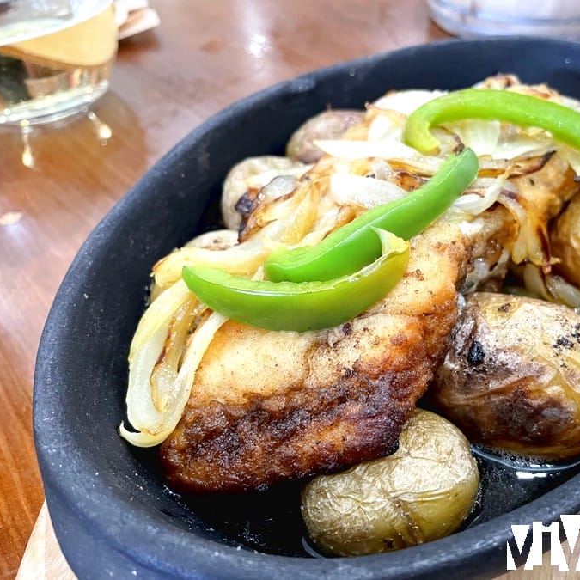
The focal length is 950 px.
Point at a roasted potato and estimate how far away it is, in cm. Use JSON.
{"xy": [534, 378], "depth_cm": 27.9}
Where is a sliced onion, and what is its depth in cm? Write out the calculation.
Pixel: (173, 399)
Edges: (130, 442), (221, 315)
Size in pixels = √((221 − 130)² + (442 − 315)²) = 156 px
Actual size ≈ 4.5 cm
Depth = focal length × actual size / size in pixels = 950 × 4.5 / 156 = 27.4 cm
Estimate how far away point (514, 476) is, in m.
0.291
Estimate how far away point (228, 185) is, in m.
0.351
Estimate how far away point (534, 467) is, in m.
0.292
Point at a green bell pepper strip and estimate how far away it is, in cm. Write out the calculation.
Pixel: (301, 294)
Edges: (201, 301), (400, 278)
Size in pixels = √((400 − 201)² + (301 − 278)²) = 200 px
Actual size ≈ 5.6 cm
Depth = focal length × actual size / size in pixels = 950 × 5.6 / 200 = 26.6 cm
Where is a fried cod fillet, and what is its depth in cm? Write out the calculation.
Pixel: (335, 369)
Edges: (174, 485), (576, 190)
Size in pixels = √((576 − 174)² + (485 − 190)²) = 499 px
Actual size ≈ 14.3 cm
Depth = focal length × actual size / size in pixels = 950 × 14.3 / 499 = 27.2 cm
